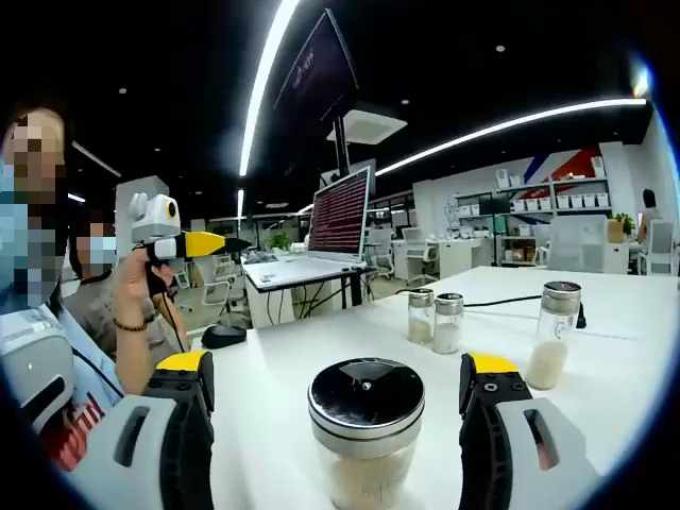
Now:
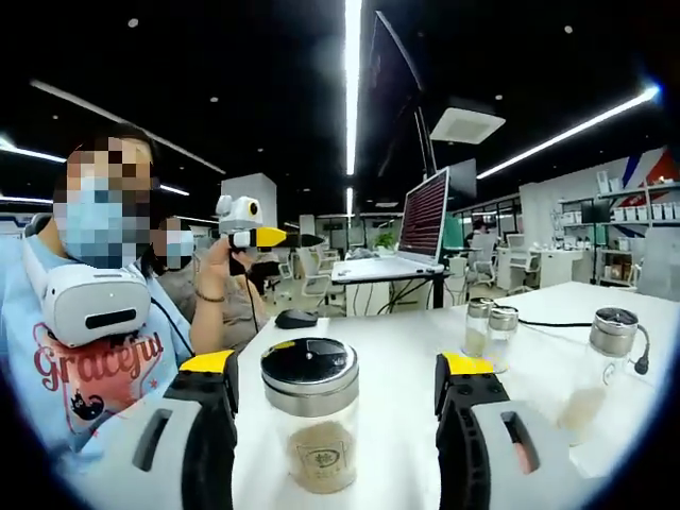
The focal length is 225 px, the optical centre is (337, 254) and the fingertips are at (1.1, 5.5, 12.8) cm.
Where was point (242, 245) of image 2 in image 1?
[166, 257]
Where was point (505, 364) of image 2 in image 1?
[456, 344]
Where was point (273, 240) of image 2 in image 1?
[208, 248]
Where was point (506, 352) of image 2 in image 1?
[455, 333]
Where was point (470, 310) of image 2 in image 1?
[411, 301]
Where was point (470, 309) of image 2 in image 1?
[411, 300]
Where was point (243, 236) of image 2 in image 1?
[168, 244]
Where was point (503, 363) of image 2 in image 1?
[454, 344]
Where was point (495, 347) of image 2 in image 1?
[443, 331]
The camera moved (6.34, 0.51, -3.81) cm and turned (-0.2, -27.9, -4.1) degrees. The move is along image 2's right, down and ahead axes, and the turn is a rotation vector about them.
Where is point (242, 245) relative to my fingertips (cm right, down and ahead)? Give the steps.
Same point in image 1: (166, 257)
Lens distortion: too large to triangulate
Estimated depth ~ 32.0 cm
Right of the camera ~ -14.4 cm
Down from the camera ~ -1.3 cm
Offset = (right, down, depth) - fingertips = (-14.4, -1.3, 32.0) - (1.1, 5.5, 12.8) = (-15.5, -6.8, 19.2) cm
Between the fingers? no
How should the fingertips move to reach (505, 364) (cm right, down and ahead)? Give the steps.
Same point in image 1: (456, 344)
Lens distortion: too large to triangulate
Estimated depth ~ 21.4 cm
Right of the camera ~ 22.8 cm
Down from the camera ~ 15.0 cm
Offset = (right, down, depth) - fingertips = (22.8, 15.0, 21.4) - (1.1, 5.5, 12.8) = (21.7, 9.5, 8.6) cm
Between the fingers? no
